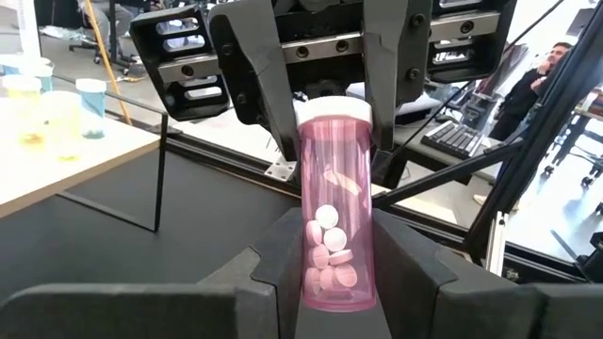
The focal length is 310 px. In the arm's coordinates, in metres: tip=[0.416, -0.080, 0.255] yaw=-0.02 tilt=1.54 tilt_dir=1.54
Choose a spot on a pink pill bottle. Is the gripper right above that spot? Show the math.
Pink pill bottle: at (336, 203)
Spot straight below the gripper: (332, 225)
Gap right in the image ≈ -0.004 m
Gap up in the image ≈ -0.011 m (measured parallel to the ground, though from here the point appears above the landing spot)
Image right, in the arm's axes = (cos(yaw), sin(yaw)) = (cos(-0.02), sin(-0.02)) = (1.000, -0.020)
Image up, in the arm's axes = (-sin(yaw), cos(yaw)) = (0.020, 1.000)
Move = gap right · image right + gap up · image up = -0.004 · (1.000, -0.020) + (-0.011) · (0.020, 1.000) = (-0.004, -0.011) m
Goal = tip + move = (0.416, -0.080) + (-0.004, -0.011) = (0.412, -0.091) m
Length of the move = √((-0.004)² + (-0.011)²) = 0.012 m
Lined up (within 0.02 m)? 0.012 < 0.02, so yes
